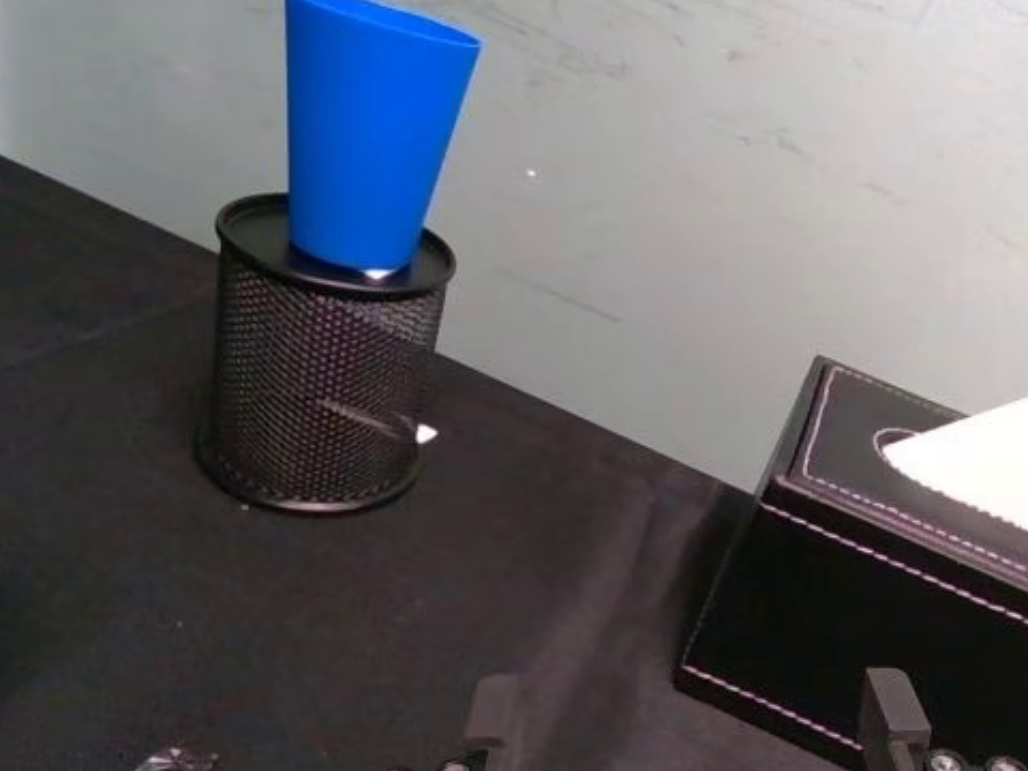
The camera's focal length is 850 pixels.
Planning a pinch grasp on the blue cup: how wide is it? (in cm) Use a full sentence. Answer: Width-wise, the blue cup comes in at 5.0 cm.
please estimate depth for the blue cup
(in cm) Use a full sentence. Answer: The camera's distance to the blue cup comes out to 25.6 cm.
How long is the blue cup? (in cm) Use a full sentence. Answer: Measured along its longest side, the blue cup is about 9.2 cm.
